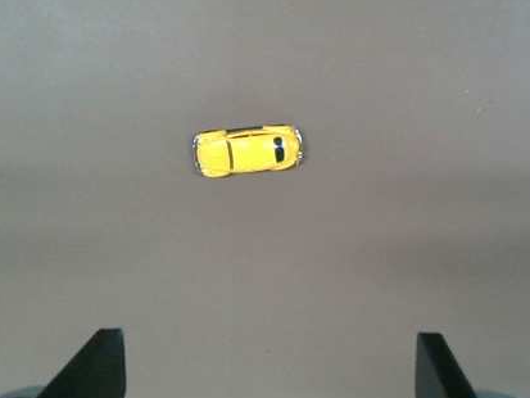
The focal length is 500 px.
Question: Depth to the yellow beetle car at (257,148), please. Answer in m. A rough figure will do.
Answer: 0.49

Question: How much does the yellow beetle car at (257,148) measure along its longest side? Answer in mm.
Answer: 110

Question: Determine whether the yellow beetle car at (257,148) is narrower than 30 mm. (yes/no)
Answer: No

